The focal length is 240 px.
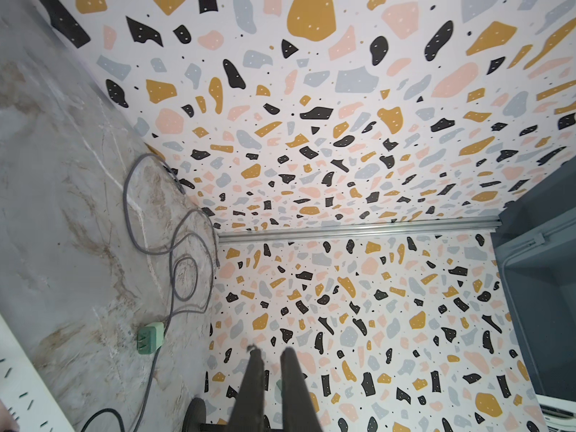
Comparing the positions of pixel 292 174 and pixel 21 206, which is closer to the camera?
pixel 21 206

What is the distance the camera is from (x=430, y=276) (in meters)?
0.841

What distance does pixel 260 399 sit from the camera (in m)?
0.067

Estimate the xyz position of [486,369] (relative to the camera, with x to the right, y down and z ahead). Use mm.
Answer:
(586, 427, 752)

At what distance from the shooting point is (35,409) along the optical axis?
21.4cm

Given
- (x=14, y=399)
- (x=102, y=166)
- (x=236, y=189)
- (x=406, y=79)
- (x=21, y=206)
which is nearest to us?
(x=14, y=399)

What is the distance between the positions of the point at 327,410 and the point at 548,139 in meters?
0.828

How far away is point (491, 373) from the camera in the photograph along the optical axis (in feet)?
2.455

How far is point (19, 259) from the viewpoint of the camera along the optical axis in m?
0.234

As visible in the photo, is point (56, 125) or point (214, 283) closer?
point (56, 125)

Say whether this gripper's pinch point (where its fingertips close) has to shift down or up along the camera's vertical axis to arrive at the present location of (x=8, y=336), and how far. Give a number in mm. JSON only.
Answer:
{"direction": "down", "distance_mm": 48}

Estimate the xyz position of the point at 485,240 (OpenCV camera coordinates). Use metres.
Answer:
(0.667, 0.079, 0.875)

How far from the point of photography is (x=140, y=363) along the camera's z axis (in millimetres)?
404

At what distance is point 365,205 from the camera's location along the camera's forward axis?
763 mm

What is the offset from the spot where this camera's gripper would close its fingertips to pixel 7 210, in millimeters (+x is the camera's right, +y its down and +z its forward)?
(-280, -60, 133)

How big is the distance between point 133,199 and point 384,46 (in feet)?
1.523

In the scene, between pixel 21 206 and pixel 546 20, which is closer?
pixel 21 206

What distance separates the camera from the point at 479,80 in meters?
0.434

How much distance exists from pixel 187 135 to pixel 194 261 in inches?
12.21

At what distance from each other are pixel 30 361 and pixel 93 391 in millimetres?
133

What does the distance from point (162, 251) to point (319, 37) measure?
1.493 feet

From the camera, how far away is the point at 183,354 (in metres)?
0.554

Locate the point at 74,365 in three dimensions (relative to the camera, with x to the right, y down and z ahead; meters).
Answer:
(-0.273, 0.178, 0.283)

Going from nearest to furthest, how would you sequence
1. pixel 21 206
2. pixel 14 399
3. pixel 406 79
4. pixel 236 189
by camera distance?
1. pixel 14 399
2. pixel 21 206
3. pixel 406 79
4. pixel 236 189

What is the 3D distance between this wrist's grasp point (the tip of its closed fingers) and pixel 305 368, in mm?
761

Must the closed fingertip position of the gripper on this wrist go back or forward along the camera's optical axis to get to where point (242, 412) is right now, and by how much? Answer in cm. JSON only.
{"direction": "back", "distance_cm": 3.2}

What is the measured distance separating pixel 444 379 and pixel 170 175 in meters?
0.937
